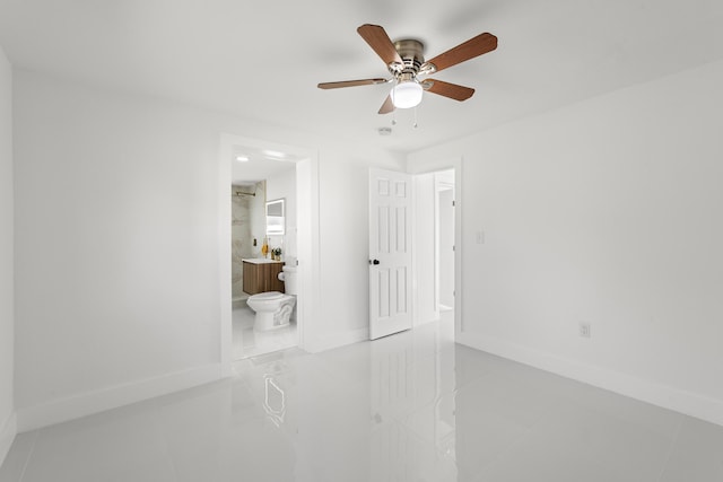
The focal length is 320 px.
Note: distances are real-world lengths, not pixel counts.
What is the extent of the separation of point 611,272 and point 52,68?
168 inches

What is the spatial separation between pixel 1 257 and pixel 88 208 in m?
0.57

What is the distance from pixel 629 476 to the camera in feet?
5.41

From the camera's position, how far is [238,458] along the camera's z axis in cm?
182

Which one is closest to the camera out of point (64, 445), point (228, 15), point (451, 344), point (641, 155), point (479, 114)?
point (228, 15)

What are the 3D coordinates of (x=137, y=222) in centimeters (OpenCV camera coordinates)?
(-173, -14, 251)

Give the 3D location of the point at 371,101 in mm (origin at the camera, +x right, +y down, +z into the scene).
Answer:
(78, -1143, 2650)

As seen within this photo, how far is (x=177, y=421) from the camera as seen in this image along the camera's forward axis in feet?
7.20

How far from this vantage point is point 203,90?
8.04ft

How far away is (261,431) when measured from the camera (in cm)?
207

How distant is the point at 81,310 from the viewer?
7.55ft

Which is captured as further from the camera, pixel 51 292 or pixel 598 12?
pixel 51 292

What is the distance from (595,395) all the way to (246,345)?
3334 millimetres

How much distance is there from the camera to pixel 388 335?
13.0 feet

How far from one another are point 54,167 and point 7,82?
53 centimetres

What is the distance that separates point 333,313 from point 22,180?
272 cm

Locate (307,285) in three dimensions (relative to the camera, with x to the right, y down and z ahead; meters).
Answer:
(-0.58, 0.48, 3.52)

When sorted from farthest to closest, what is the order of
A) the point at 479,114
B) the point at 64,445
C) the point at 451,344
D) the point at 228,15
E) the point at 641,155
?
1. the point at 451,344
2. the point at 479,114
3. the point at 641,155
4. the point at 64,445
5. the point at 228,15

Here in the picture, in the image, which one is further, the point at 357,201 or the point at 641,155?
the point at 357,201

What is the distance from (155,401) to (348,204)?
253 centimetres

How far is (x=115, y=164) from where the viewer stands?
2432mm

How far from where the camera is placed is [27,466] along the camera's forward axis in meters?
1.76

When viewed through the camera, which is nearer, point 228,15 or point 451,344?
point 228,15
